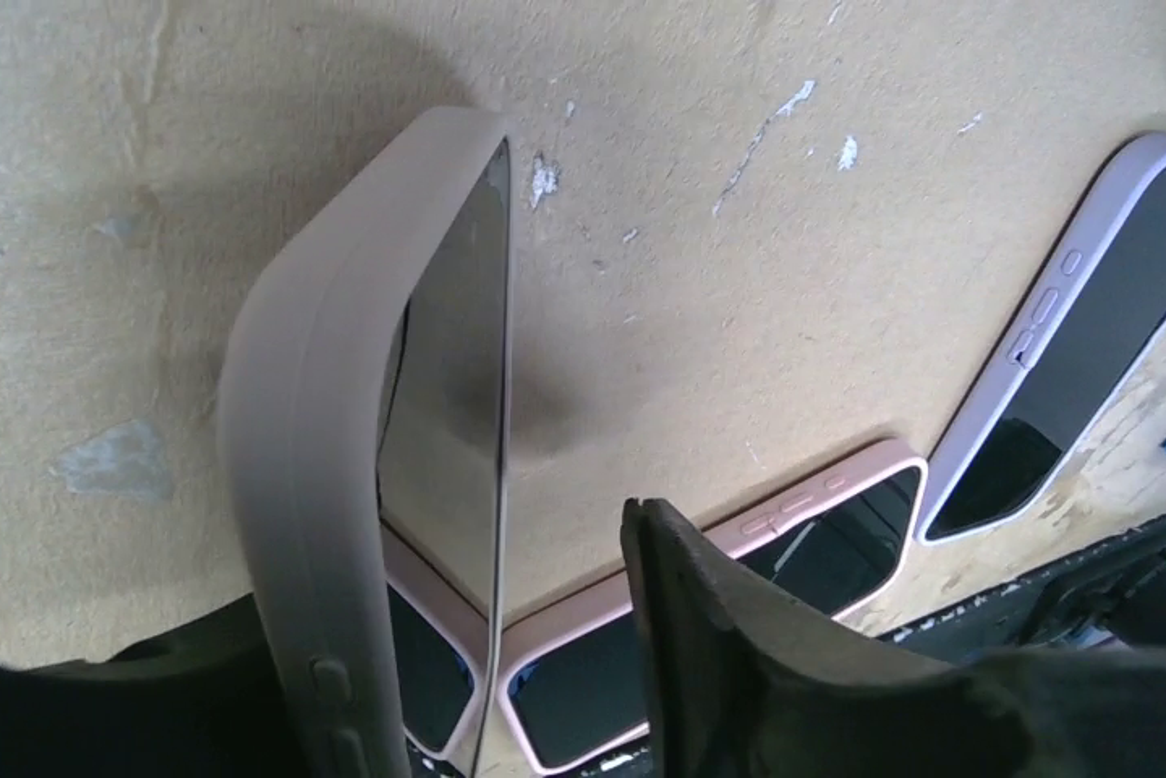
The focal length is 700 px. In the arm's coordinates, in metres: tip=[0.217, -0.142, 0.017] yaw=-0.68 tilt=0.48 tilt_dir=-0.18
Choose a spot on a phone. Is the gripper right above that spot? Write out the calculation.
Phone: at (1157, 219)
Going straight down, the gripper lands at: (511, 477)
Offset right in the image ≈ 0.195 m
Offset up in the image ≈ 0.036 m
Image right, in the arm's axes = (cos(yaw), sin(yaw)) = (cos(-0.68), sin(-0.68)) = (0.778, -0.629)
Image up, in the arm's axes = (-sin(yaw), cos(yaw)) = (0.629, 0.778)
Move = offset right × image right + offset up × image up = 0.195 × (0.778, -0.629) + 0.036 × (0.629, 0.778) = (0.174, -0.095) m
Goal = tip + move = (0.217, -0.142) + (0.174, -0.095) = (0.391, -0.237) m
Length of the move = √(0.174² + (-0.095)²) = 0.198 m
Lined up (within 0.02 m)? 0.198 ≥ 0.02, so no
